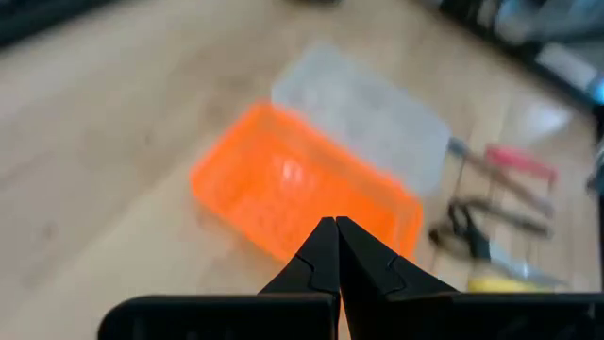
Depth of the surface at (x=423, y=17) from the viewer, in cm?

I'd estimate 61.1 cm.

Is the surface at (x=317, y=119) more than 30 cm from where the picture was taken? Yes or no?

Yes.

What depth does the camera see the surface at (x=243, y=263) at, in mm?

Roughly 291 mm.

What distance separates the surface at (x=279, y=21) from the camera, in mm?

Maybe 468 mm.

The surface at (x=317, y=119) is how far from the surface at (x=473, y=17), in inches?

My estimate is 18.4 in.

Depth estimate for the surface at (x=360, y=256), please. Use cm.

Somewhere near 7.5 cm.

